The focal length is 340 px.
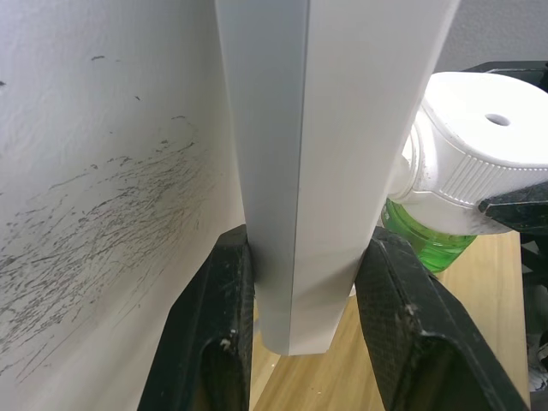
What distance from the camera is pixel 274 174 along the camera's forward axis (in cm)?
6.3

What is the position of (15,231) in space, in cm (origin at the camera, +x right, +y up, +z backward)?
(-5.1, -0.6, -6.6)

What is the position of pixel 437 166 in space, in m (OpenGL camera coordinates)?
(0.051, 0.011, -0.104)

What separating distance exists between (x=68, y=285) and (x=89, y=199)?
0.080 ft

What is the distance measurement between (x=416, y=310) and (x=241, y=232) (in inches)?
1.74

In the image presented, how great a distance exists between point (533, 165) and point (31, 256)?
0.417ft

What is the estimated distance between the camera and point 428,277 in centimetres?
6.7

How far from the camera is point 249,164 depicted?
0.209ft

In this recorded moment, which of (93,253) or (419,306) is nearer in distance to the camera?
(419,306)

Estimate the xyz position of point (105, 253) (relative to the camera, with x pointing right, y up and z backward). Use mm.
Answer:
(-46, -14, -91)

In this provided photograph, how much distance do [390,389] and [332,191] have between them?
0.042 metres

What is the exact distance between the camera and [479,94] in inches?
4.55

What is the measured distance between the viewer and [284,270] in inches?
3.21

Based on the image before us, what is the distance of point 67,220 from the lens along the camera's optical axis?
0.076 m

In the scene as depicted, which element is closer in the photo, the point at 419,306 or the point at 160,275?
the point at 419,306

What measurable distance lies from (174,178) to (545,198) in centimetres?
10.9

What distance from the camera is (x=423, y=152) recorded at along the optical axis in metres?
0.105

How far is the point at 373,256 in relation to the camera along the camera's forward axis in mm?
76

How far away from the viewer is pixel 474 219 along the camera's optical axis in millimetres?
110

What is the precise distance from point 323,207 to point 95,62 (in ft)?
0.176

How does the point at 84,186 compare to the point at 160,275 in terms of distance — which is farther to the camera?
the point at 160,275
